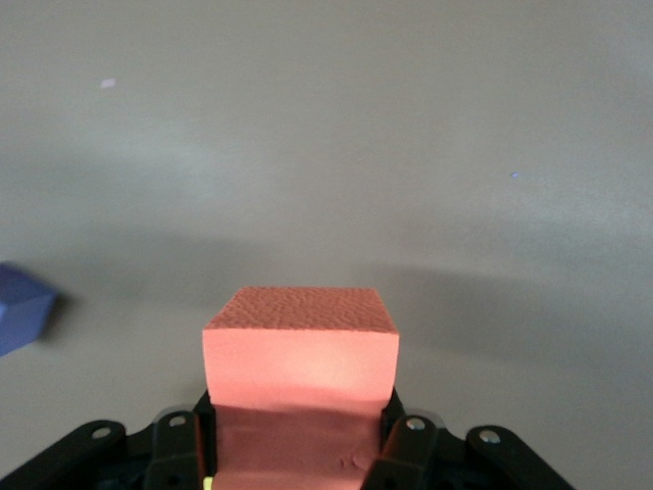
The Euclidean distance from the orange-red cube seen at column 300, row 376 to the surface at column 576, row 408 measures 34.0 centimetres.
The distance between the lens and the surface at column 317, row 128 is 33.8 centimetres.
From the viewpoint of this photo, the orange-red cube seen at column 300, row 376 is 12.0 centimetres away.
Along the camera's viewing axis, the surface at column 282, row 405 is 12.1 centimetres out.
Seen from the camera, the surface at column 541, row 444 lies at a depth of 35.6 centimetres.
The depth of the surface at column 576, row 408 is 34.9 centimetres.
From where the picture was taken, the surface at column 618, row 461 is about 35.2 centimetres away.
